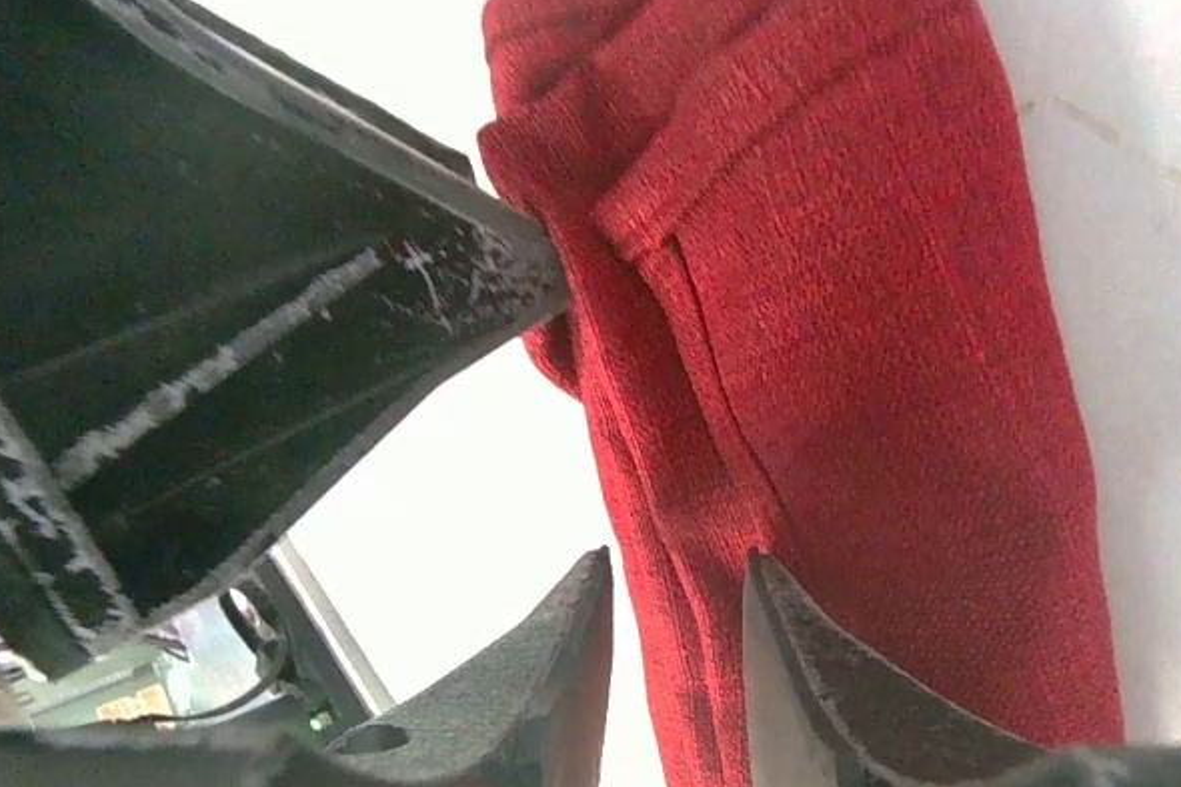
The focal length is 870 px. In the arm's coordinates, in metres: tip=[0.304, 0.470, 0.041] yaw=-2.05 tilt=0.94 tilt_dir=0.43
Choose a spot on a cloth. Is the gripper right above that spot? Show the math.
Cloth: pixel (751, 139)
Going straight down, the gripper lands at: (681, 564)
Gap right in the picture ≈ 0.014 m
Gap up in the picture ≈ 0.069 m
Picture right, in the arm's axes = (cos(yaw), sin(yaw)) = (cos(-2.05), sin(-2.05)) = (-0.461, -0.887)
Picture up, in the arm's axes = (-sin(yaw), cos(yaw)) = (0.887, -0.461)
Move = gap right × picture right + gap up × picture up = 0.014 × (-0.461, -0.887) + 0.069 × (0.887, -0.461) = (0.055, -0.044) m
New position = tip + move = (0.304, 0.470) + (0.055, -0.044) = (0.359, 0.426) m
Length of the move = √(0.055² + (-0.044)²) = 0.070 m
Lined up (within 0.02 m)? 0.070 ≥ 0.02, so no
